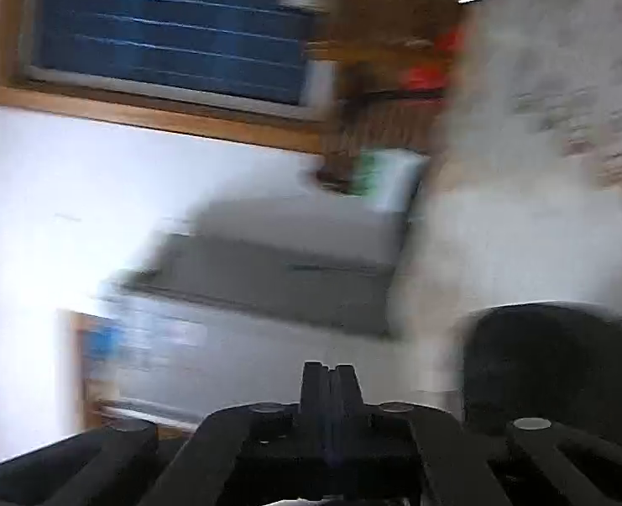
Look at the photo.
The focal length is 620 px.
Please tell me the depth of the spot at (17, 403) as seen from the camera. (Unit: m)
3.07 m.
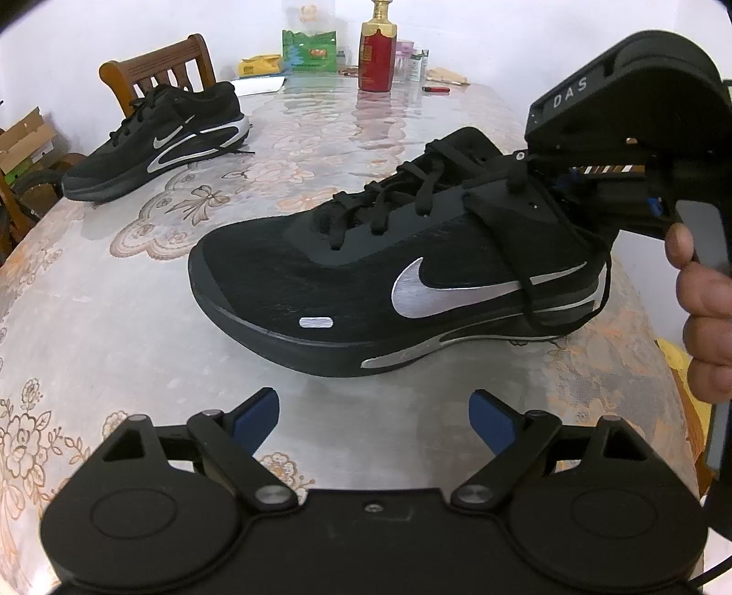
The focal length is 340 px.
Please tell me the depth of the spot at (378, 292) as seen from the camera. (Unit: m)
0.17 m.
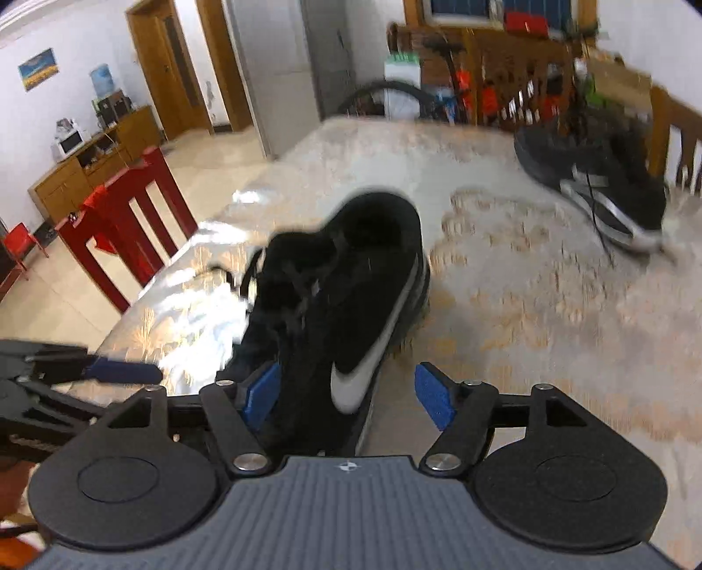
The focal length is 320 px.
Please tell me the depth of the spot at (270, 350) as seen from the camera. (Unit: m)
0.20 m.
